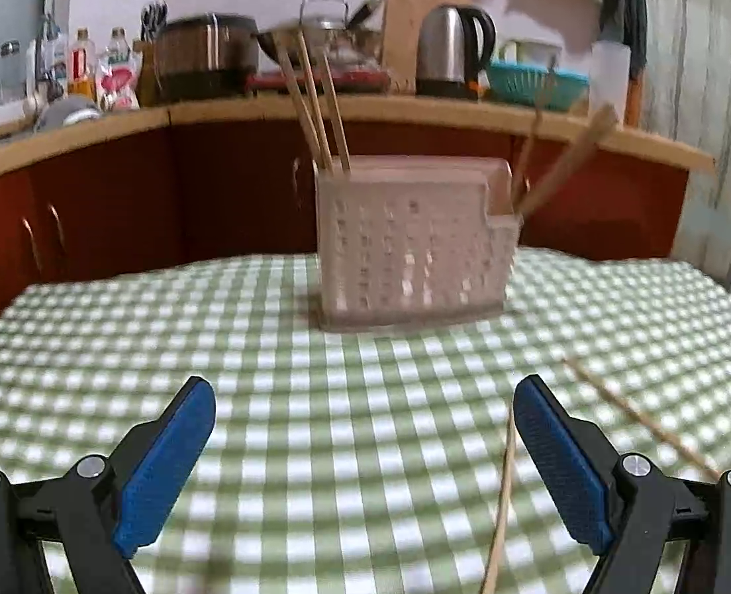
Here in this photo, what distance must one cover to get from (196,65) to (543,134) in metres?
0.801

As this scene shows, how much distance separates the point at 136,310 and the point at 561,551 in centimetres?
43.2

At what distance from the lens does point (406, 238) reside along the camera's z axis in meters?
0.329

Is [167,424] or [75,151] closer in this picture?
[167,424]

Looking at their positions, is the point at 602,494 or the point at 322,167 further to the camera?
the point at 322,167

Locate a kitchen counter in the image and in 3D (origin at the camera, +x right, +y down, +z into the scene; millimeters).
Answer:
(432, 110), at (115, -316, 639)

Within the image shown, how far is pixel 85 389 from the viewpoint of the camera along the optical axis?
0.911ft

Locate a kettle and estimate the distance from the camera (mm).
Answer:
(455, 51), 758 mm

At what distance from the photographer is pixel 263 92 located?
2.711 ft

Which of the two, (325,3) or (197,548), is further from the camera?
(325,3)

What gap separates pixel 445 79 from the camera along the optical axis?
78.8 cm

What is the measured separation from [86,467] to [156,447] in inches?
0.69

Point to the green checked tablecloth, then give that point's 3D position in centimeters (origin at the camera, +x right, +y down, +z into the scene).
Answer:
(300, 375), at (-5.2, 6.3, 32.0)

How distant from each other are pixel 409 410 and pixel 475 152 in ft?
1.740

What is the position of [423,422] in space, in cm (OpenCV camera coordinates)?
(4.1, 8.9, 27.8)

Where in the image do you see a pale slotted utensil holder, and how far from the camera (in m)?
(410,236), 0.328 m

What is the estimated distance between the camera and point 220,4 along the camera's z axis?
1.118 meters

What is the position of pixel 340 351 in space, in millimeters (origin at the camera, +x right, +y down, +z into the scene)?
(-22, 47, 349)

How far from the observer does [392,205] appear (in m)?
0.313

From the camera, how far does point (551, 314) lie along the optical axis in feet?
1.331

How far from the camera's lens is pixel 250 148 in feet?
2.523
